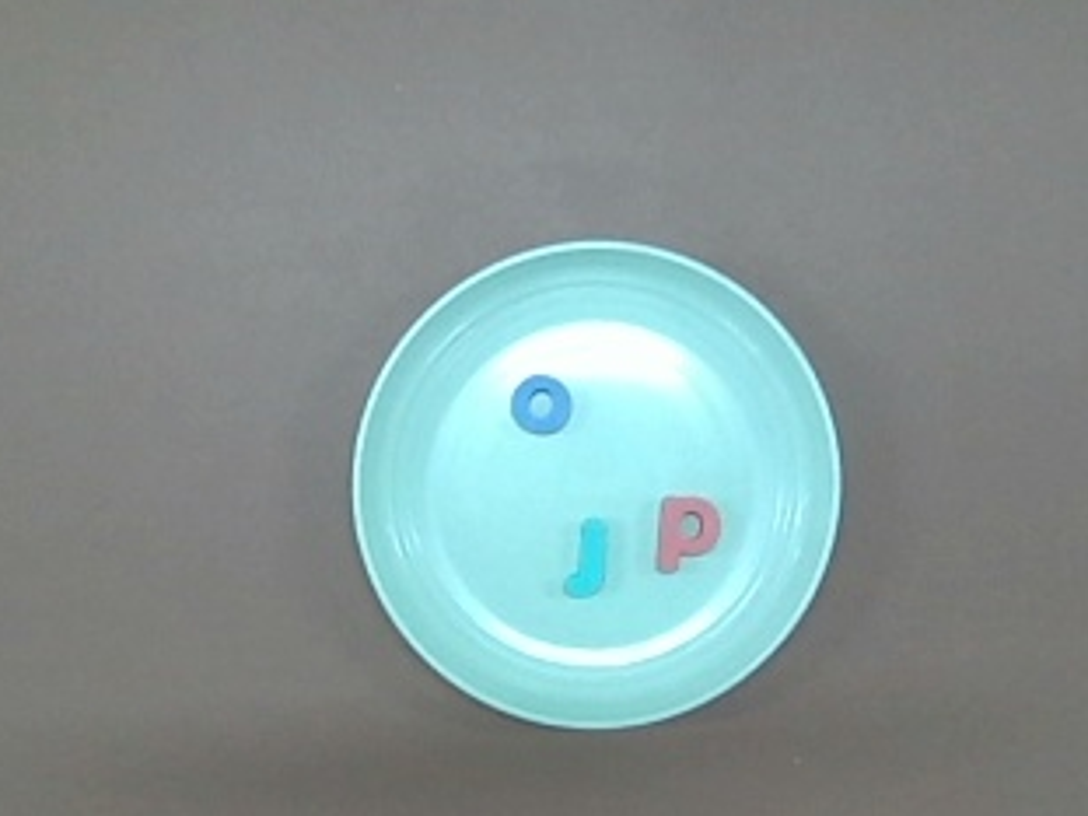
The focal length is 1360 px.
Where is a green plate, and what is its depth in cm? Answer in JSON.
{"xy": [481, 583], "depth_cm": 57.3}
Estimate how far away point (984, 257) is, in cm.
56.5
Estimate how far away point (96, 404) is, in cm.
57.6
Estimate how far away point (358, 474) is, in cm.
55.1
